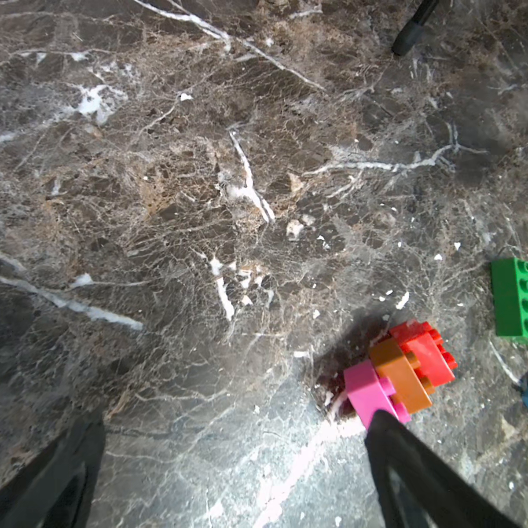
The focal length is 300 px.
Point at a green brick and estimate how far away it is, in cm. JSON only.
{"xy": [520, 292], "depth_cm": 24.7}
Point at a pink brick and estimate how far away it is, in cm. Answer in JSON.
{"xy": [370, 389], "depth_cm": 17.2}
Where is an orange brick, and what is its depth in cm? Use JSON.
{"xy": [394, 365], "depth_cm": 17.9}
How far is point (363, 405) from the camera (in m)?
0.174
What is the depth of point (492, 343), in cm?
25.0
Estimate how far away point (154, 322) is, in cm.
17.6
